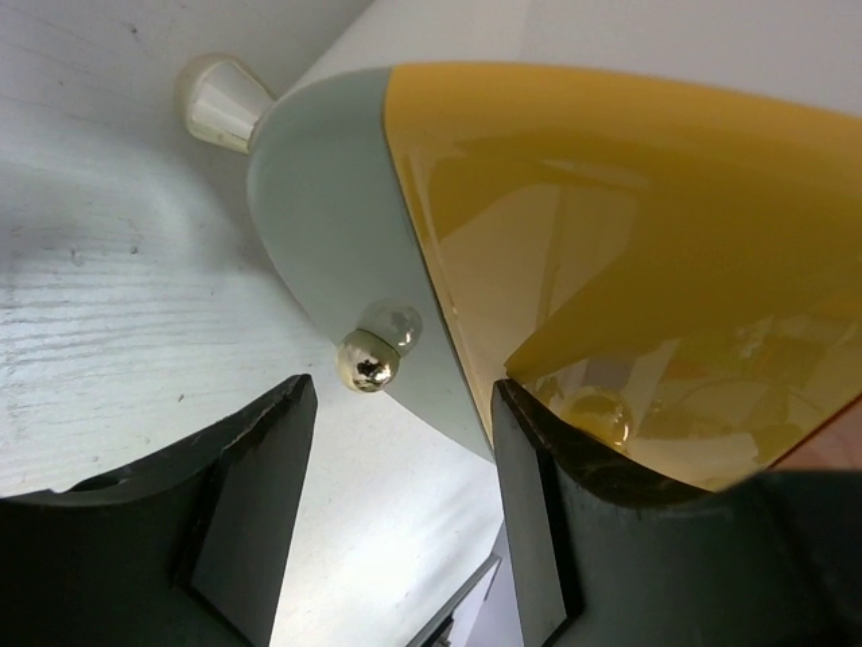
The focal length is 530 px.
[INFO] the shiny knob at pixel (x=367, y=360) L-R distance from jaws: 1cm left
